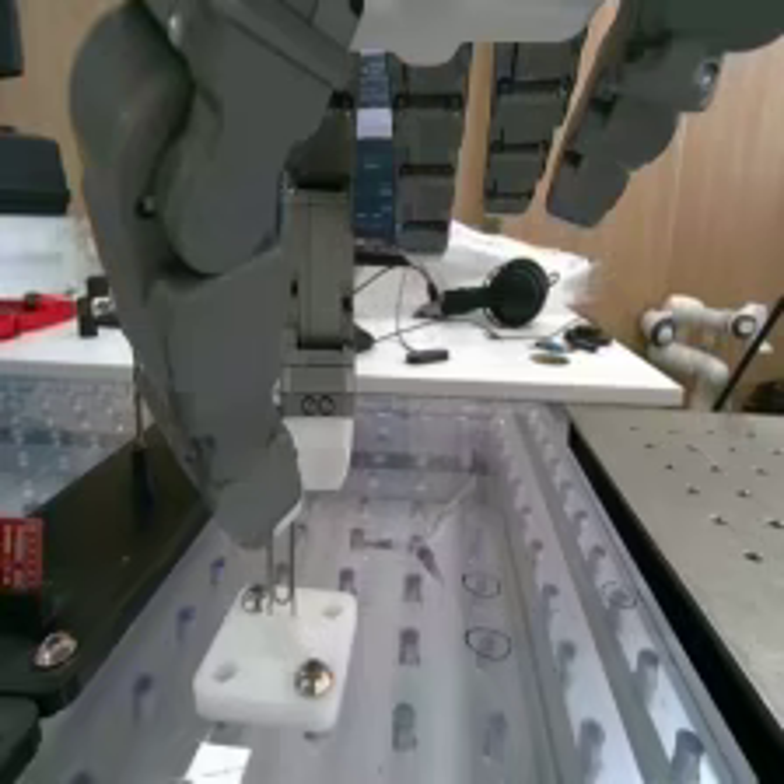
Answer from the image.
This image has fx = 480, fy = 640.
In the camera image, the small white block seen at 281,649 is present on which side of the black bar: left or right? -> right
After a 180-degree roll of the camera about its lens axis, is the black bar pictured to the right or left of the small white block seen at 281,649? -> right
